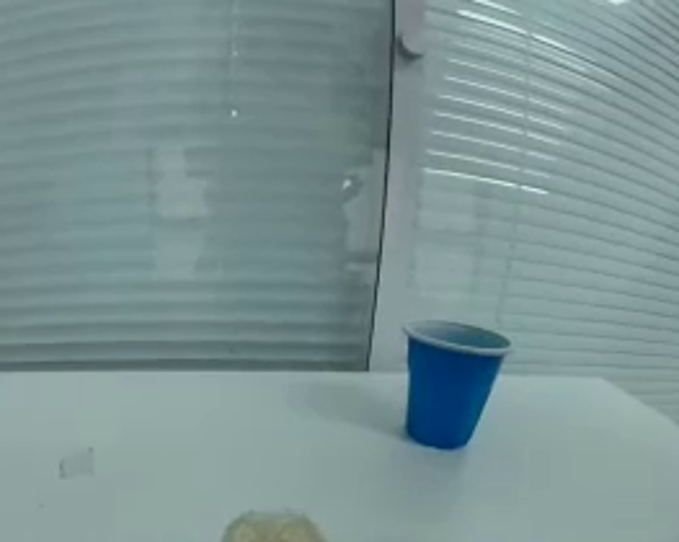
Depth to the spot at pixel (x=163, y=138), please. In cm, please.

37.3 centimetres from the camera.

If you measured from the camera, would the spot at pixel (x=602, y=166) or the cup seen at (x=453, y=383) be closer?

It's the cup seen at (x=453, y=383).

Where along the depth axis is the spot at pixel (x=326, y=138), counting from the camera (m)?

Approximately 0.410 metres.

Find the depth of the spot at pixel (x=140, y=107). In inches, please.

Approximately 14.3 inches.

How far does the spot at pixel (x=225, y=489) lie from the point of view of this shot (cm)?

The spot at pixel (x=225, y=489) sits about 17.8 centimetres away.

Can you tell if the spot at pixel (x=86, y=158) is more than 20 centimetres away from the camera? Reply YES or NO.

YES

